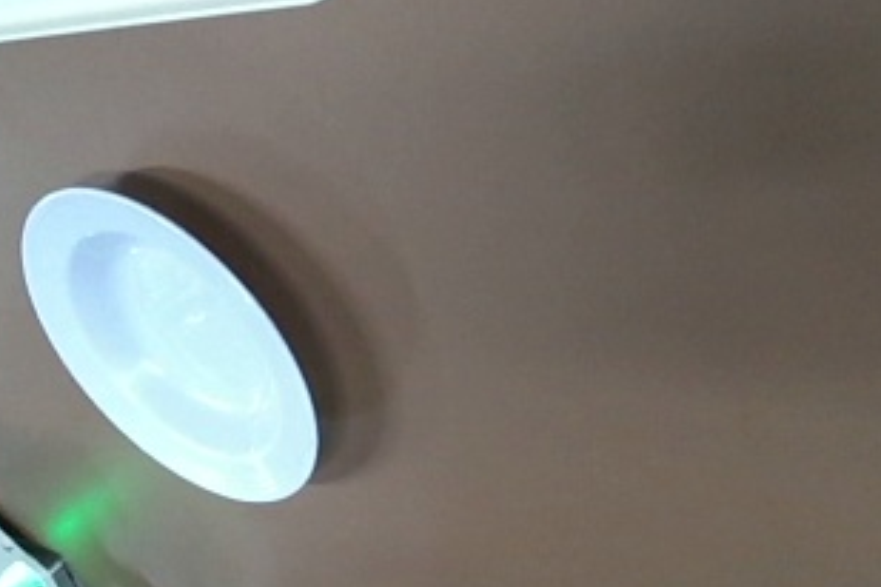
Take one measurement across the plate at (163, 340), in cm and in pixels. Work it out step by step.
Physical span ~ 21.7 cm
Opposite edges: (33, 208), (305, 480)
Span in the image = sqrt((305 - 33)**2 + (480 - 208)**2) = 385 px
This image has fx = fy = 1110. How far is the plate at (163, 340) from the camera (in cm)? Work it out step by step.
Distance from the camera = focal length * physical span / span in the image = 1110 * 21.7 / 385 = 62.6 cm
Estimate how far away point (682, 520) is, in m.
0.53
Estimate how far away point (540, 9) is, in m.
0.41
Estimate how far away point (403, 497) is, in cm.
65.4
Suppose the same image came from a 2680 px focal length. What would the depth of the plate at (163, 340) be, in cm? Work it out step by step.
Distance from the camera = focal length * physical span / span in the image = 2680 * 21.7 / 385 = 151.1 cm
